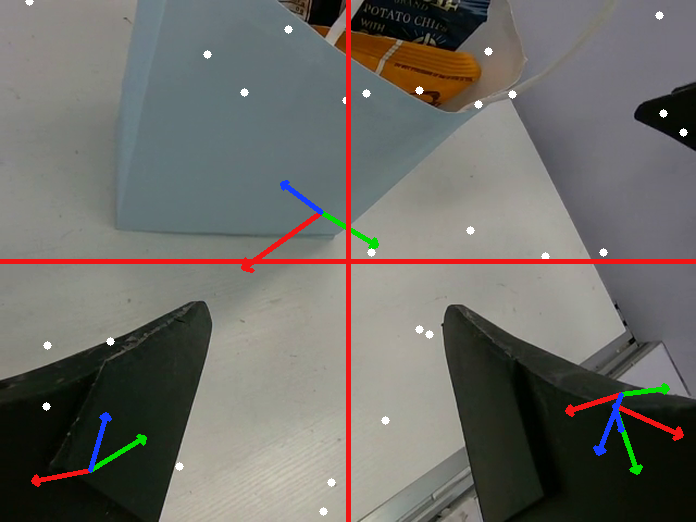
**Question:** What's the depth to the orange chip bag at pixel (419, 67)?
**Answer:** 231 mm.

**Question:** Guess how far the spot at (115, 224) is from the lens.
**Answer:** 357 mm.

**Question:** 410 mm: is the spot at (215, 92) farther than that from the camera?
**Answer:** No.

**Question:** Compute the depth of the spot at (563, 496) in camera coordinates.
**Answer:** 71 mm.

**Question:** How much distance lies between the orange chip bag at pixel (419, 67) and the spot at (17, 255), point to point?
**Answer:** 317 mm.

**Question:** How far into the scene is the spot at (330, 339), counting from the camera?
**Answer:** 422 mm.

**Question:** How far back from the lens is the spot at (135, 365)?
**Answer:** 97 mm.

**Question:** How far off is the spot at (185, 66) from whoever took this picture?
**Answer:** 200 mm.

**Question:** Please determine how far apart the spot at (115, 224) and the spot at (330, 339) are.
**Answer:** 219 mm.

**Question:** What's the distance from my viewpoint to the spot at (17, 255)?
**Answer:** 320 mm.

